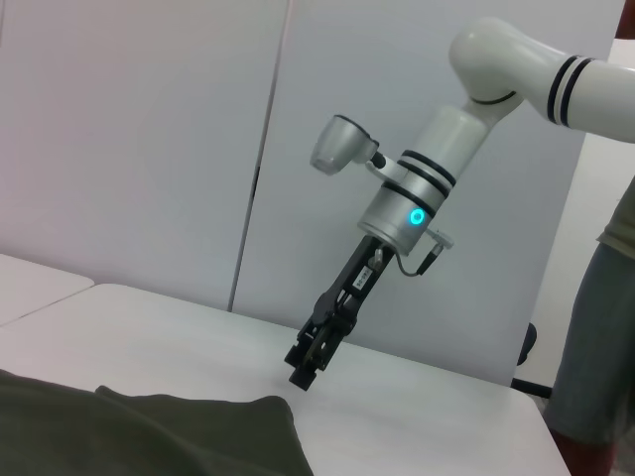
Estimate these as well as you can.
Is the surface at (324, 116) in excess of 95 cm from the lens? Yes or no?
No
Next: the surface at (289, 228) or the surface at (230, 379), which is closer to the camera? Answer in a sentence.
Comparing how far the surface at (289, 228) and the surface at (230, 379) are from the camera, the nearer is the surface at (230, 379).
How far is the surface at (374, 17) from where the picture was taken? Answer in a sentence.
The surface at (374, 17) lies at roughly 72.6 cm from the camera.
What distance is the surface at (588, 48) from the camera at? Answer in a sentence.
The scene depth at the surface at (588, 48) is 70.0 cm.
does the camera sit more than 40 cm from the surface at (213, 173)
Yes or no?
Yes
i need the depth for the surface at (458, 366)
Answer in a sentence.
The surface at (458, 366) has a depth from the camera of 78.0 cm.
